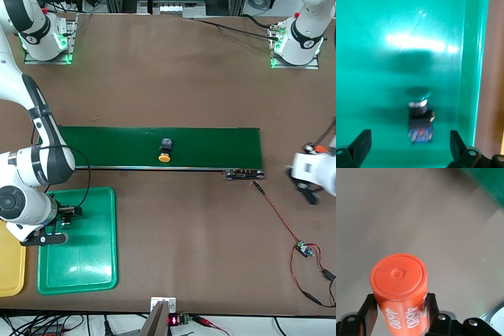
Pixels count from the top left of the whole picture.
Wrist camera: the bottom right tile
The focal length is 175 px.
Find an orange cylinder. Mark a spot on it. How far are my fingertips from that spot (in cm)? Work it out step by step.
Where the fingertips would meet: at (401, 303), depth ≈ 16.4 cm
Orange cylinder: at (400, 300), depth ≈ 13.0 cm
Forward = object depth - fingertip depth = 13.0 - 16.4 = -3.4 cm
Right of the fingertips ≈ 0.1 cm
Down from the fingertips ≈ -1.5 cm
Distance = √(forward² + right² + down²) = √((-3.4)² + 0.1² + (-1.5)²) = 3.7 cm
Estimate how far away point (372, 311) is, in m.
0.143
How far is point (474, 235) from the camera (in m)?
0.351
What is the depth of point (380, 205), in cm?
27.2
